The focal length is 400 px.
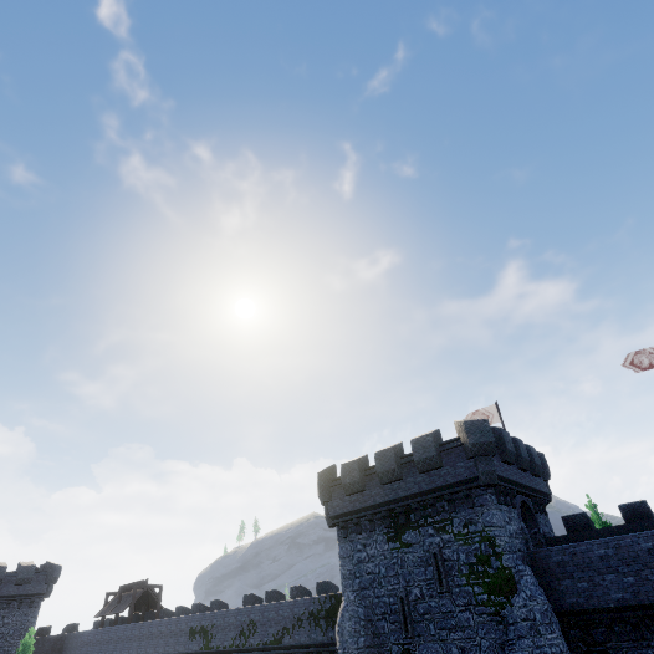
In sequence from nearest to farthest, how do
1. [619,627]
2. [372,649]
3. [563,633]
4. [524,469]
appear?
[619,627]
[563,633]
[372,649]
[524,469]

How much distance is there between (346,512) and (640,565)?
1424cm

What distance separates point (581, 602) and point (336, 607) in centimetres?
1429

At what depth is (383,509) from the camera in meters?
21.2

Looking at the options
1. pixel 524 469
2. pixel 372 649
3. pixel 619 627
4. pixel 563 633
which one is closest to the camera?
pixel 619 627

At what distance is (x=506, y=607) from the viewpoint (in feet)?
51.8

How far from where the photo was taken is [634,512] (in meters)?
19.3

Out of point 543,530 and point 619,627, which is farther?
point 543,530

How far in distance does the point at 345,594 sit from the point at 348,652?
8.43ft

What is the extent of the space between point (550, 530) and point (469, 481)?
375 inches

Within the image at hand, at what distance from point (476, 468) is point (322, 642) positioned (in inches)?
616

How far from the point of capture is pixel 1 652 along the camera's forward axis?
129ft

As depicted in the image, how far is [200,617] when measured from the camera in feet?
103

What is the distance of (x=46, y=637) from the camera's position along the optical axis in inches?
1728

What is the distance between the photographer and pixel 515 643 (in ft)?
49.2

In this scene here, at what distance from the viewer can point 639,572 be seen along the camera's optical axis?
50.4 ft

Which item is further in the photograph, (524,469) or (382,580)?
(524,469)

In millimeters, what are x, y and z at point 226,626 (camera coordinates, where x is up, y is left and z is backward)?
(-23050, 7518, -29270)

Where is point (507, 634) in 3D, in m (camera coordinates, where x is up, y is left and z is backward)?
(-13.05, -7.62, -15.29)

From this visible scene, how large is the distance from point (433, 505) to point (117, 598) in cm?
4233

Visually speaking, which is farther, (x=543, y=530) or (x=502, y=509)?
(x=543, y=530)

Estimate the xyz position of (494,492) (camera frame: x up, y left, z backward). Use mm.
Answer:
(-8420, -8357, -18661)

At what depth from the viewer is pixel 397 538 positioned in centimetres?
2038
